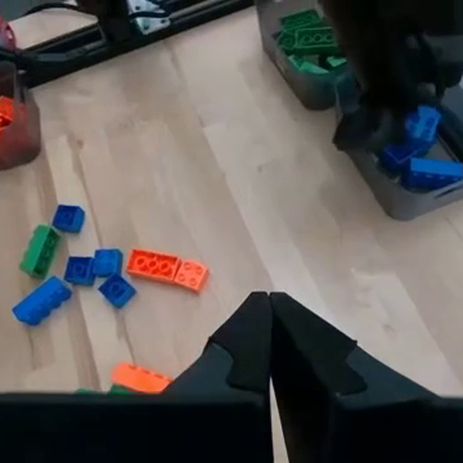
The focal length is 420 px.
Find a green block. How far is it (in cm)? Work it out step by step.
Position in the image: (37, 261)
Edges: (31, 274), (51, 228)
Apparent size = sqrt((51 - 31)**2 + (274 - 228)**2) = 50 px
True size ~ 6.6 cm
Distance = focal length * true size / apparent size = 420 * 6.6 / 50 = 55.4 cm
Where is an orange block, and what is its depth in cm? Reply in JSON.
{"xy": [134, 377], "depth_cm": 46.0}
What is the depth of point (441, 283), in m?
0.493
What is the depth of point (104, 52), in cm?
70.0
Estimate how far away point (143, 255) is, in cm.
53.4
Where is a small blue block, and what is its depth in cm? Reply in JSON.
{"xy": [117, 290], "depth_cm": 51.7}
